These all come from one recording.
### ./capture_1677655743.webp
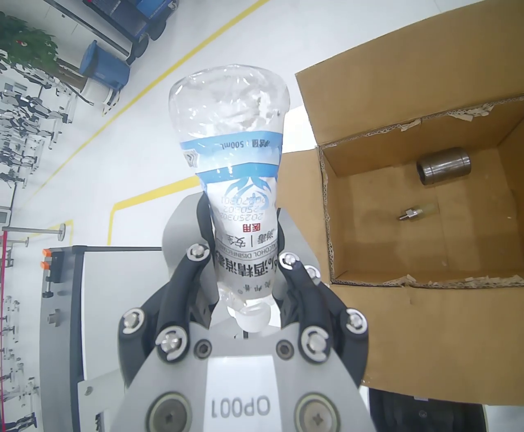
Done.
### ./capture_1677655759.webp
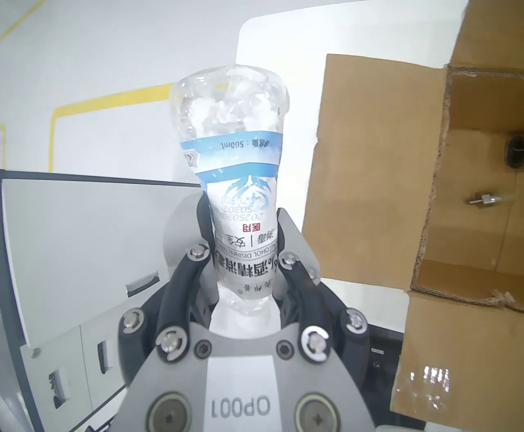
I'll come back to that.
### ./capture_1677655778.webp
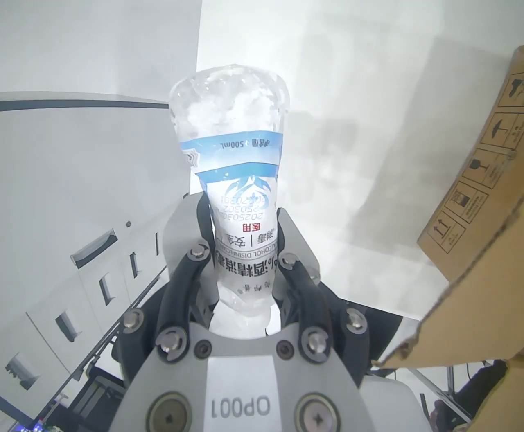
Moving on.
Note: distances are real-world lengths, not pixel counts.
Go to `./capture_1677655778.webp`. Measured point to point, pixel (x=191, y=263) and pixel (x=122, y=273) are 29.7 inches apart.
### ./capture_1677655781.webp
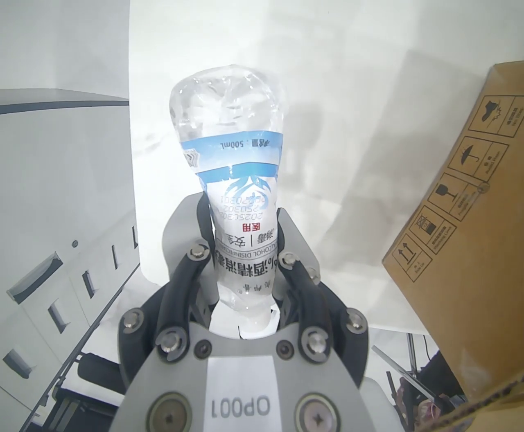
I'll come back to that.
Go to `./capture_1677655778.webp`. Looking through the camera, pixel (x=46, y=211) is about 14.4 inches away.
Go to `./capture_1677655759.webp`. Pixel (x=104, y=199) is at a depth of 20.5 inches.
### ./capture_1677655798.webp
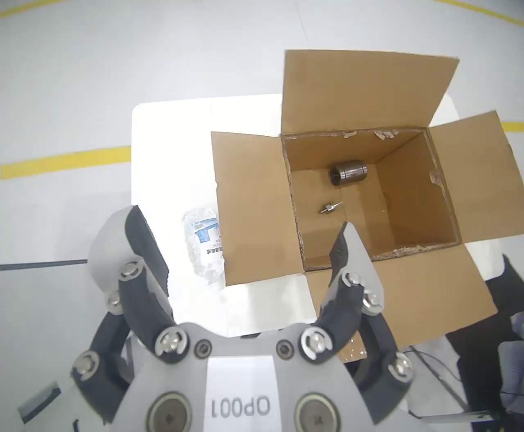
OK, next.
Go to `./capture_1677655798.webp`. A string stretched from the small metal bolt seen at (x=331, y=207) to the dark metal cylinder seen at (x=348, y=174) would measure 3.4 inches.
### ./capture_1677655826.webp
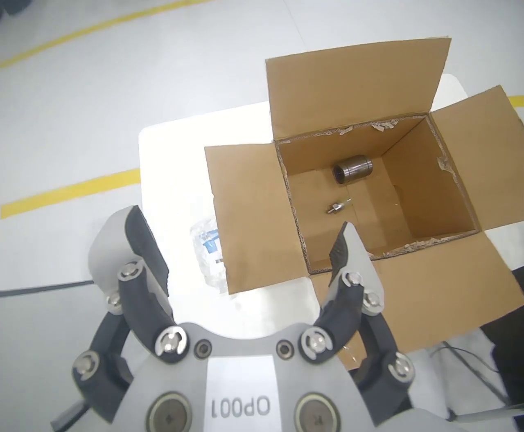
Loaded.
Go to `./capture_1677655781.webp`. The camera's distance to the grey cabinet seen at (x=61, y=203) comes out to 17.7 inches.
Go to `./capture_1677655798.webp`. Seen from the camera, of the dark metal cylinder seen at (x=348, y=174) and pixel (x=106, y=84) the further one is pixel (x=106, y=84).
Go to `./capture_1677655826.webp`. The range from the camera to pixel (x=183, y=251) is 18.4 inches.
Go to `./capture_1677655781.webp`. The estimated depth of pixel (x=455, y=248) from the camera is 6.4 inches.
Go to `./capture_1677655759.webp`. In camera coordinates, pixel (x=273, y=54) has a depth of 15.5 inches.
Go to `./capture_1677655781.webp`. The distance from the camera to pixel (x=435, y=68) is 6.2 inches.
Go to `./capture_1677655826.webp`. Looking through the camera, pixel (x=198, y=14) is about 58.5 inches away.
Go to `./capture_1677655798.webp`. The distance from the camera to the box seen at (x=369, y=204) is 19.4 inches.
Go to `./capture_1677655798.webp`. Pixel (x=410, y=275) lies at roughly 11.7 inches from the camera.
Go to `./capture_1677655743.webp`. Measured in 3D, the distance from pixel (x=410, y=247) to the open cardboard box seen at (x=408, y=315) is 7.4 inches.
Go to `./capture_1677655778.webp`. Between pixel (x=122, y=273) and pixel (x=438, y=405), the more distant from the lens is pixel (x=438, y=405).
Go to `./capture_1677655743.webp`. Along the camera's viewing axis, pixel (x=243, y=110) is 3.4 inches out.
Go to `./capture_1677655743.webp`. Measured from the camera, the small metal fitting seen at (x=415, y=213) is 14.0 inches away.
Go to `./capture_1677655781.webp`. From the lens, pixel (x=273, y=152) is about 3.7 inches away.
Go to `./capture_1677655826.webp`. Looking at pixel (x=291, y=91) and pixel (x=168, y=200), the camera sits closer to pixel (x=291, y=91).
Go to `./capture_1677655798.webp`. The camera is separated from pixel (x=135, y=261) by 3.4 inches.
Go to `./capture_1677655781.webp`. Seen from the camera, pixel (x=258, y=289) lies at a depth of 4.3 inches.
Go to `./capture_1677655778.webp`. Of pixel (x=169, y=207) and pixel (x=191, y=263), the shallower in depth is pixel (x=191, y=263).
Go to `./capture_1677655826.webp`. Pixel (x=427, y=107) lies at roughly 13.4 inches from the camera.
